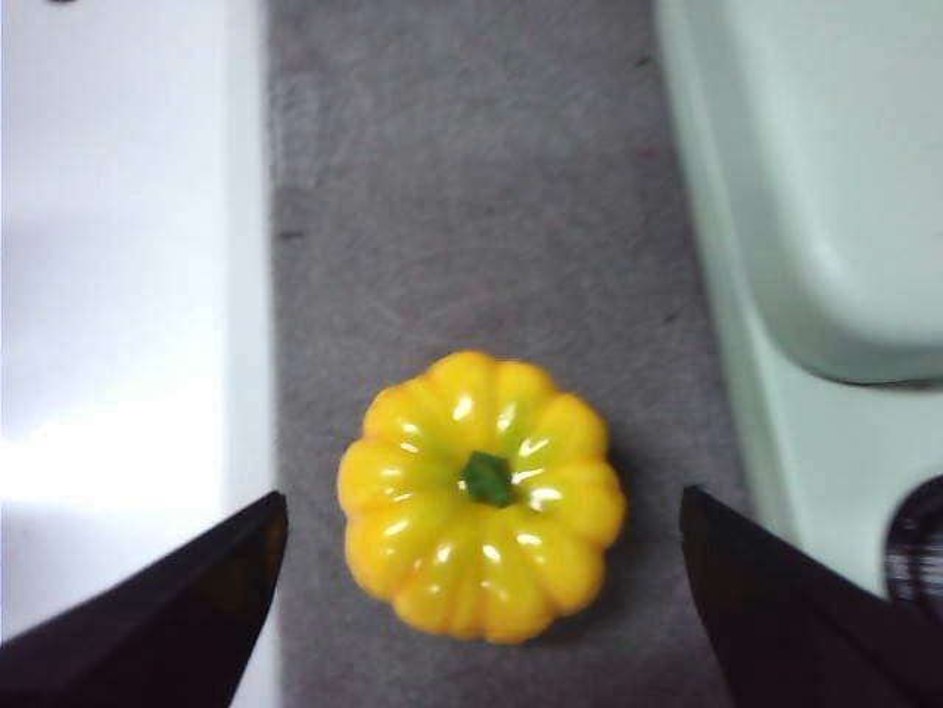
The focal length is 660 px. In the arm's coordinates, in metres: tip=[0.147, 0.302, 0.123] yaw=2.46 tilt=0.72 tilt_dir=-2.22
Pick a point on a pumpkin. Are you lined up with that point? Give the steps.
Pumpkin: pixel (482, 494)
Where the gripper would land if lowered straight down: (489, 527)
Gap right in the image ≈ -0.002 m
Gap up in the image ≈ 0.007 m
Image right, in the arm's axes = (cos(yaw), sin(yaw)) = (cos(2.46), sin(2.46)) = (-0.777, 0.630)
Image up, in the arm's axes = (-sin(yaw), cos(yaw)) = (-0.630, -0.777)
Move = gap right * image right + gap up * image up = -0.002 * (-0.777, 0.630) + 0.007 * (-0.630, -0.777) = (-0.003, -0.007) m
Target = tip + move = (0.147, 0.302) + (-0.003, -0.007) = (0.144, 0.295) m
Distance to move = sqrt((-0.003)^2 + (-0.007)^2) = 0.008 m
Lined up (within 0.02 m)? 0.008 < 0.02, so yes
